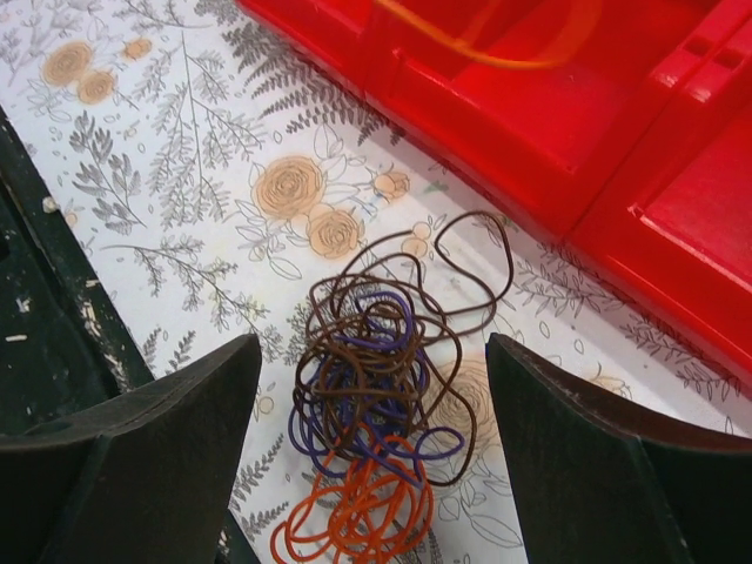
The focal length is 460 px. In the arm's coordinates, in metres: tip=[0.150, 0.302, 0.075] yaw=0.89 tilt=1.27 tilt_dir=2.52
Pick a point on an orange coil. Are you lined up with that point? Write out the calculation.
Orange coil: at (361, 539)
Going straight down, the gripper lands at: (384, 362)
Offset right in the picture ≈ -0.016 m
Offset up in the picture ≈ -0.062 m
Picture right, in the arm's axes = (cos(yaw), sin(yaw)) = (cos(0.89), sin(0.89)) = (0.629, 0.777)
Picture up, in the arm's axes = (-sin(yaw), cos(yaw)) = (-0.777, 0.629)
Move = offset right × picture right + offset up × picture up = -0.016 × (0.629, 0.777) + (-0.062) × (-0.777, 0.629) = (0.038, -0.051) m
Target = tip + move = (0.150, 0.302) + (0.038, -0.051) = (0.188, 0.251) m
Distance to move = √(0.038² + (-0.051)²) = 0.064 m
Lined up (within 0.02 m)? 0.064 ≥ 0.02, so no
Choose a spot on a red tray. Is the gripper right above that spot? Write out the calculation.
Red tray: at (497, 123)
Going straight down, the gripper lands at: (384, 362)
Offset right in the picture ≈ 0.048 m
Offset up in the picture ≈ 0.096 m
Picture right, in the arm's axes = (cos(yaw), sin(yaw)) = (cos(0.89), sin(0.89)) = (0.629, 0.777)
Picture up, in the arm's axes = (-sin(yaw), cos(yaw)) = (-0.777, 0.629)
Move = offset right × picture right + offset up × picture up = 0.048 × (0.629, 0.777) + 0.096 × (-0.777, 0.629) = (-0.044, 0.098) m
Target = tip + move = (0.150, 0.302) + (-0.044, 0.098) = (0.106, 0.400) m
Distance to move = √((-0.044)² + 0.098²) = 0.107 m
Lined up (within 0.02 m)? 0.107 ≥ 0.02, so no
